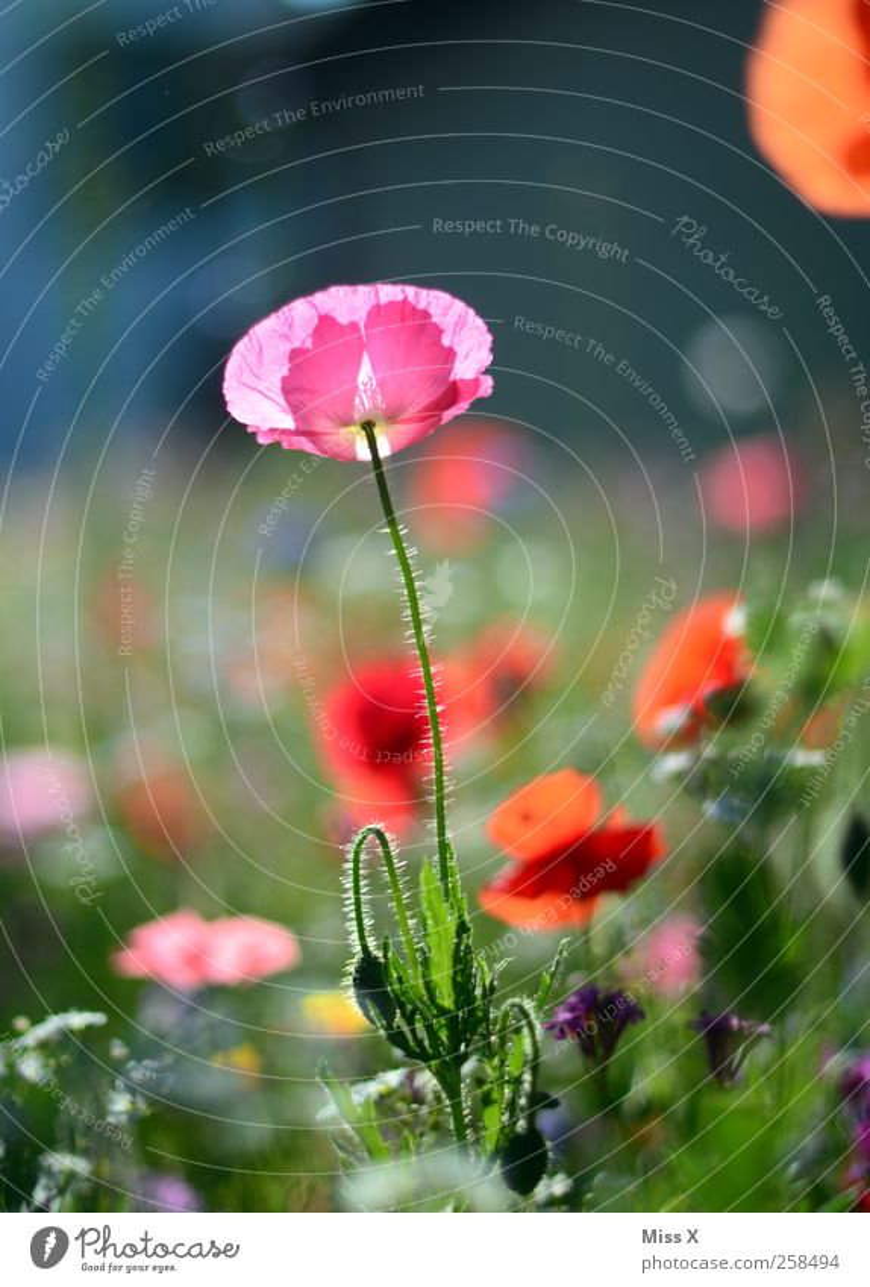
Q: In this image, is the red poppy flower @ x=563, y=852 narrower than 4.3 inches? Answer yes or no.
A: Yes
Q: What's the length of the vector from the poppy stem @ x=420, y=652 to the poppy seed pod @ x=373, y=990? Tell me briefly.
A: approx 2.9 inches
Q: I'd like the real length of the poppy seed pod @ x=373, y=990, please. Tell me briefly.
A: Probably 0.7 inches.
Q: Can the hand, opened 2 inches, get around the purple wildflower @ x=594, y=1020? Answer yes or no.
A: Yes
